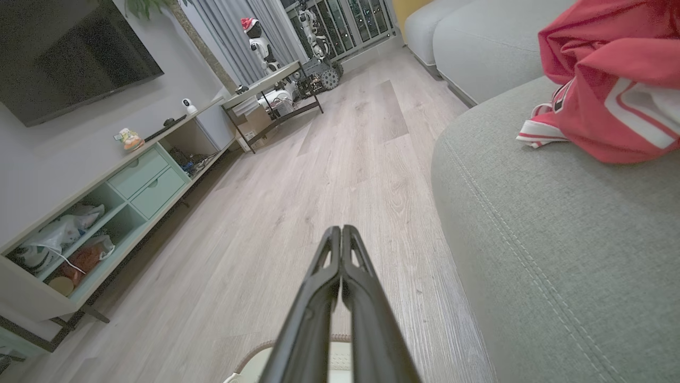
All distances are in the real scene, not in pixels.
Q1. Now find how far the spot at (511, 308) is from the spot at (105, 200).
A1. 1.857 m.

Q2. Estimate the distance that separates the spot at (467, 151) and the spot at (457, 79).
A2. 0.937 m.

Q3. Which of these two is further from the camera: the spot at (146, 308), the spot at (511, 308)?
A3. The spot at (146, 308).

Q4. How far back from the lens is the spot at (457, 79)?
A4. 1.157 m.

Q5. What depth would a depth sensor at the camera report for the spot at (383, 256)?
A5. 0.770 m.

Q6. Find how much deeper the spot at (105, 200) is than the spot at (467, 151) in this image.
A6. 1.027 m.

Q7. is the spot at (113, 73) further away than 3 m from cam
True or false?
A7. False.

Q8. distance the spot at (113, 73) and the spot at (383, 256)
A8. 2.293 m.

